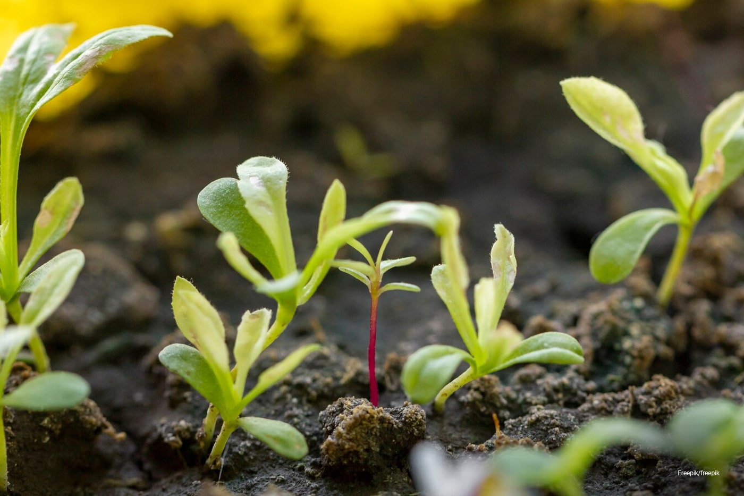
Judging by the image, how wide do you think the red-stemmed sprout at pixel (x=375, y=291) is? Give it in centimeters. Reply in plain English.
A gripper closing on the red-stemmed sprout at pixel (x=375, y=291) needs an opening of about 1.7 centimetres.
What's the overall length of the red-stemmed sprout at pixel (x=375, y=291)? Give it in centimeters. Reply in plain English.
The estimated length of the red-stemmed sprout at pixel (x=375, y=291) is 3.1 centimetres.
